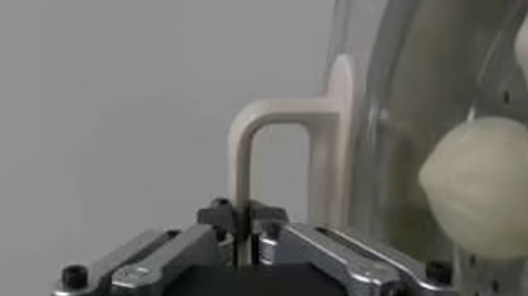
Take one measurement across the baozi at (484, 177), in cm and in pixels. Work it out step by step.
Real span ≈ 7.2 cm
Edge pixels: (466, 123), (511, 258)
Apparent span = √((511 - 466)² + (258 - 123)²) = 142 px
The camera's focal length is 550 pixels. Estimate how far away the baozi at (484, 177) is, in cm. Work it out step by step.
Distance from the camera = focal length · real span / apparent span = 550 · 7.2 / 142 = 27.9 cm
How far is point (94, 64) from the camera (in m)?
0.566
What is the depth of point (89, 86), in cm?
57.0
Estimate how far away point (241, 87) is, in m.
0.566
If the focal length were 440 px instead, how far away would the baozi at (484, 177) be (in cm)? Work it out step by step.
Distance from the camera = focal length · real span / apparent span = 440 · 7.2 / 142 = 22.3 cm
